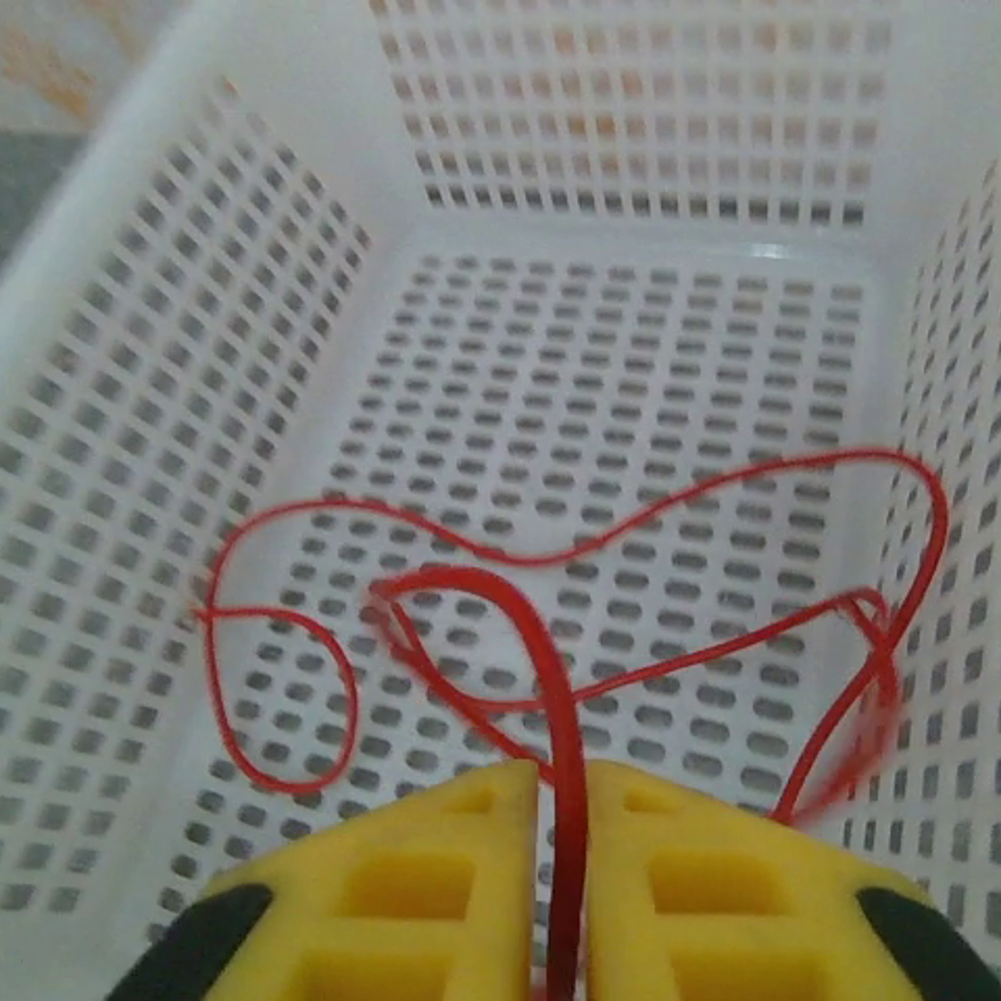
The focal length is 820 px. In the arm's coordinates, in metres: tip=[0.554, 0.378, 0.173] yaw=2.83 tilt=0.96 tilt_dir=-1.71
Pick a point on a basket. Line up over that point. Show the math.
Basket: at (509, 270)
Spot straight below the gripper: (566, 800)
Gap right in the image ≈ -0.053 m
Gap up in the image ≈ 0.208 m
Image right, in the arm's axes = (cos(yaw), sin(yaw)) = (cos(2.83), sin(2.83)) = (-0.952, 0.307)
Image up, in the arm's axes = (-sin(yaw), cos(yaw)) = (-0.307, -0.952)
Move = gap right × image right + gap up × image up = -0.053 × (-0.952, 0.307) + 0.208 × (-0.307, -0.952) = (-0.013, -0.214) m
New position = tip + move = (0.554, 0.378) + (-0.013, -0.214) = (0.541, 0.164) m
Length of the move = √((-0.013)² + (-0.214)²) = 0.214 m
Lined up already (within 0.02 m)? 0.214 ≥ 0.02, so no
